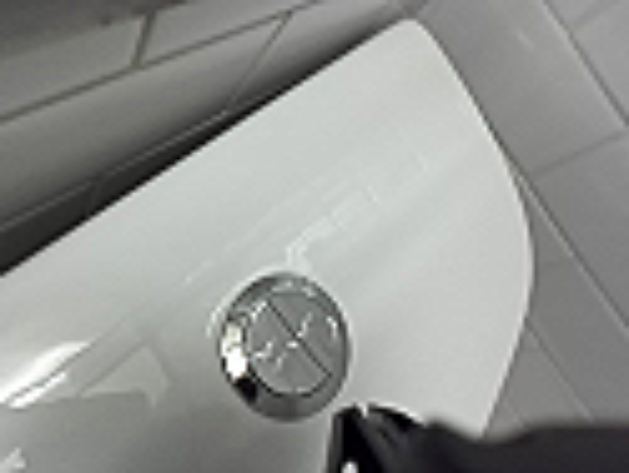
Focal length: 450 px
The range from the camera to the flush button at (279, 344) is 19.6 cm.
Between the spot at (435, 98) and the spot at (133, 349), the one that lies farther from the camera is the spot at (435, 98).
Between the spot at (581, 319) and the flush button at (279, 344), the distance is 33.6 cm.
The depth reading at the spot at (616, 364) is 41.5 cm.
